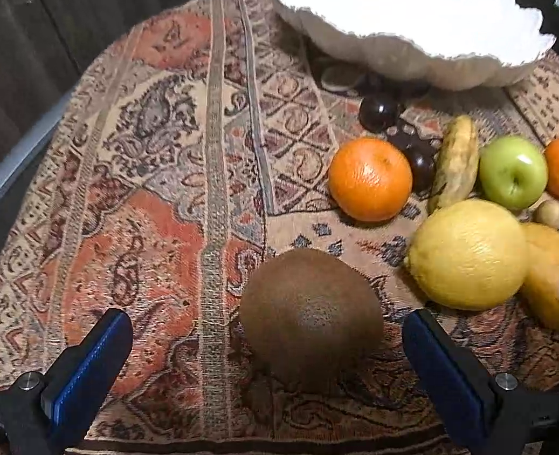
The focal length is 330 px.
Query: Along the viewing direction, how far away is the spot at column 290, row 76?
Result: 26.0 centimeters
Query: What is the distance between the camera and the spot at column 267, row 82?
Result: 25.7 centimeters
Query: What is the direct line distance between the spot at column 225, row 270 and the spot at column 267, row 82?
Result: 16.4 centimeters
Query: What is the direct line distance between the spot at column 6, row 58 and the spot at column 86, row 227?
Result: 28.6 centimeters
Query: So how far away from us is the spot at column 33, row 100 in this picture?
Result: 32.4 centimeters
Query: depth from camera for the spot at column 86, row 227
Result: 19.9 centimeters
